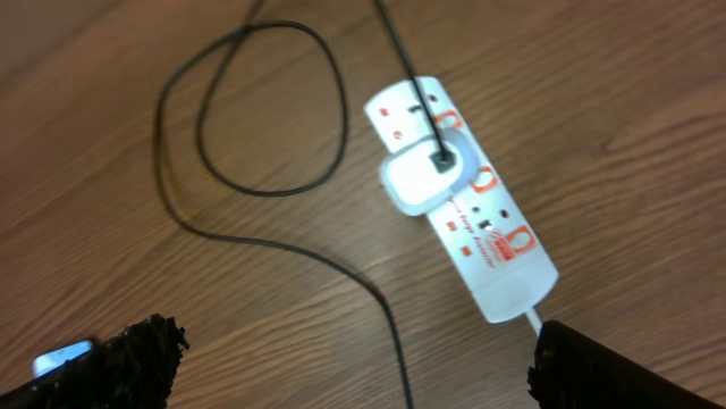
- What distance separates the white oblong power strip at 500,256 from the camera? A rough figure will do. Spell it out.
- Twenty-eight centimetres
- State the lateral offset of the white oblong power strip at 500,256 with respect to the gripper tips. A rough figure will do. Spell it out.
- Eleven centimetres right
